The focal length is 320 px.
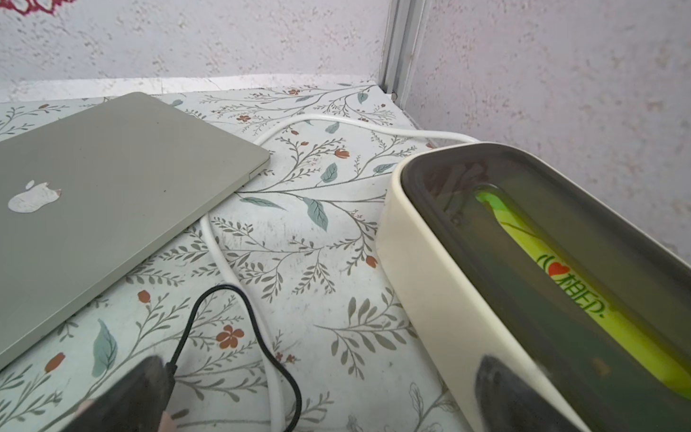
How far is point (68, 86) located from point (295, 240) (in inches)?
14.81

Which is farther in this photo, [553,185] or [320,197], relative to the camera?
[320,197]

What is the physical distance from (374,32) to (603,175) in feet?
1.121

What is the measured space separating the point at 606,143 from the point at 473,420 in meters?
0.226

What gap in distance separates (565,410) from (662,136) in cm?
21.3

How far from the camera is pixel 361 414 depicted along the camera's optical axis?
0.172 m

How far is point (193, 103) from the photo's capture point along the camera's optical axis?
37.1 centimetres

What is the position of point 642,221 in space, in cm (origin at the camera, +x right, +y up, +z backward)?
(21.7, -0.3, -25.1)

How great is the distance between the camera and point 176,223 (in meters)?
0.220

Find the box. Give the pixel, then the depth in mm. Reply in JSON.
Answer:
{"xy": [437, 271], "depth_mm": 164}

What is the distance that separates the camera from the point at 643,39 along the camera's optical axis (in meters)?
0.230

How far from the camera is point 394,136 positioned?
368 millimetres

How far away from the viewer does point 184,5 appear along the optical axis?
36.5 centimetres

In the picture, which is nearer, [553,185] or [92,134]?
[553,185]

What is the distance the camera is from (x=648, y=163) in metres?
0.242

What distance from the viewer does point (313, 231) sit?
25.4 cm

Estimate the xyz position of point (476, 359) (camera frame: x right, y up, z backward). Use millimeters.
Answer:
(58, -59, -152)

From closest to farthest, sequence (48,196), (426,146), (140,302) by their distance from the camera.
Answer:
(140,302), (48,196), (426,146)
